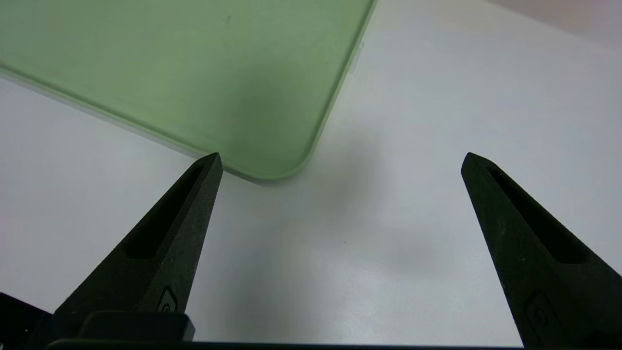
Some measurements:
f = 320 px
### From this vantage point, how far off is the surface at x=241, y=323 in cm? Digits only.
22.3

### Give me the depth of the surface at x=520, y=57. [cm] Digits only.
26.8

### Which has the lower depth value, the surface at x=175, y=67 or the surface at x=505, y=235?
surface at x=505, y=235

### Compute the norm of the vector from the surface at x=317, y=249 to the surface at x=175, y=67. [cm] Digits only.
18.1

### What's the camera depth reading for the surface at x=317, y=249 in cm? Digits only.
23.3

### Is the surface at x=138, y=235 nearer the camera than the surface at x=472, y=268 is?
yes

